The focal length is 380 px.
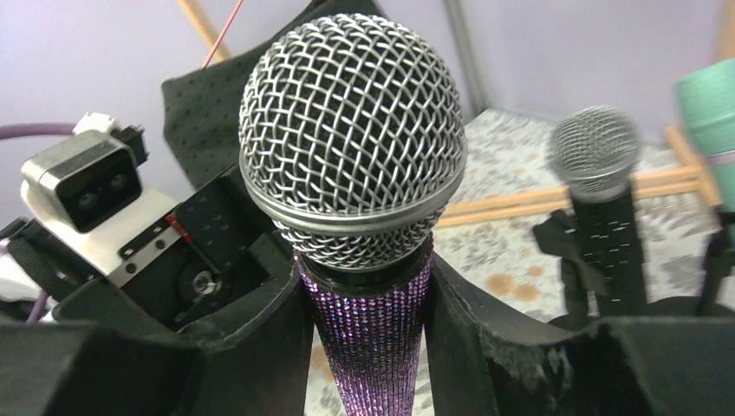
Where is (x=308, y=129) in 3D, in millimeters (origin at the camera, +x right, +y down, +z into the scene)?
(-12, -16, 70)

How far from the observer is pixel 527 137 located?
2.573 ft

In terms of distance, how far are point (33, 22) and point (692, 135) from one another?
0.762 metres

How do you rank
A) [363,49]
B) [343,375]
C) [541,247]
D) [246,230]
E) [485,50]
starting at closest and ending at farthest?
[363,49] < [343,375] < [246,230] < [541,247] < [485,50]

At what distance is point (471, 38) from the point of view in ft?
2.779

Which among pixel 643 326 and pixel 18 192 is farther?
pixel 18 192

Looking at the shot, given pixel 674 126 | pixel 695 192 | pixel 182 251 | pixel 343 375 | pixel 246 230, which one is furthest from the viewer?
pixel 674 126

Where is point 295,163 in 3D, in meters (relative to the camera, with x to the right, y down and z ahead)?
(-0.014, -0.009, 0.072)

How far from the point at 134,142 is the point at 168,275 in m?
0.076

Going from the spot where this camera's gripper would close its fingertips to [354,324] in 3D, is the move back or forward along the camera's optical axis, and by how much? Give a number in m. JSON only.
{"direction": "back", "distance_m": 0.043}

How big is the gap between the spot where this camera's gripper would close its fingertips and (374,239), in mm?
71

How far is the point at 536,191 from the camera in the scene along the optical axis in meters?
0.605

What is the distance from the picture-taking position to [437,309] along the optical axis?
0.110 meters

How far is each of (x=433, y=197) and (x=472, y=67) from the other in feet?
3.004

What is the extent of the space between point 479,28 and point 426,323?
32.90 inches

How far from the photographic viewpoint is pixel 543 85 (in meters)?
0.765

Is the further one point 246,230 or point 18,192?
point 18,192

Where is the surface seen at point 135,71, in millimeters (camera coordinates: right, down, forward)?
(-371, -222, 584)

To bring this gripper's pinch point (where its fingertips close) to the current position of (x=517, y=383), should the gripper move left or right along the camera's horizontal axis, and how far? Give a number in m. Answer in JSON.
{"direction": "right", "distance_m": 0.021}

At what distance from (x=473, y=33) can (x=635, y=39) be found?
1.127ft

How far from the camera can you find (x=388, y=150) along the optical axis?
0.234 feet

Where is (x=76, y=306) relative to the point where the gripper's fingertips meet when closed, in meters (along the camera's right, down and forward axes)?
(-0.131, 0.024, 0.017)

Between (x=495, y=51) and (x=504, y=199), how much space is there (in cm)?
38.6

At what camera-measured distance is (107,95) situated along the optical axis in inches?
22.69

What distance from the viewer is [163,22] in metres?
0.578

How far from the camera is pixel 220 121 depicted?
1.593ft
